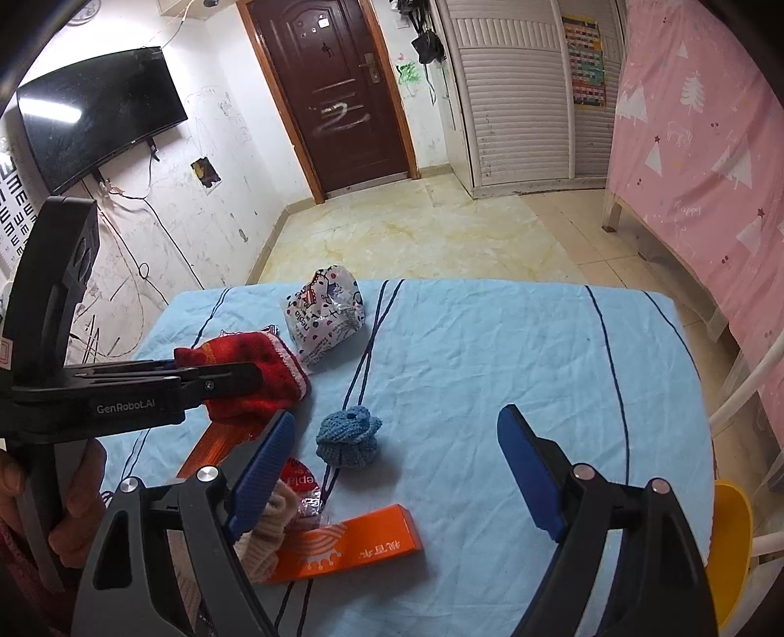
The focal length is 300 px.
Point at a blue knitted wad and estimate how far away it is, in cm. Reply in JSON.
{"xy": [347, 434], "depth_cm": 14.2}
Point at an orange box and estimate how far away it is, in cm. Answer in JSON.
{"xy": [385, 534], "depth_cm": 11.1}
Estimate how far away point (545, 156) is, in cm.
154.3
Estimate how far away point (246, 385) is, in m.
0.153
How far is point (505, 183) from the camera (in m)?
1.713
